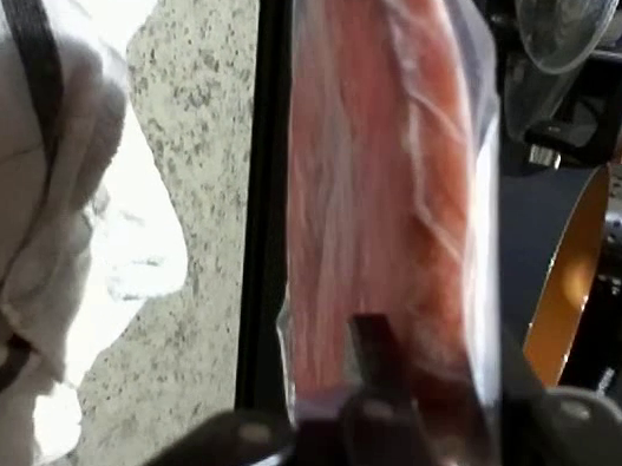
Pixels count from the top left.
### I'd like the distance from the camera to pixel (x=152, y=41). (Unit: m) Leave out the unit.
0.430

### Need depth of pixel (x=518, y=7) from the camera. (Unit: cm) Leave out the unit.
72.7

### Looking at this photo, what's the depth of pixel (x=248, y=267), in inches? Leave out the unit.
23.0

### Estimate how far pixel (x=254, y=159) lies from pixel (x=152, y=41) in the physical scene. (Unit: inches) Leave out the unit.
5.5

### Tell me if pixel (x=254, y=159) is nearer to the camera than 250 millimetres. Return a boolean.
false

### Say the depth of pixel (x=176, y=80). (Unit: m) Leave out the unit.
0.458

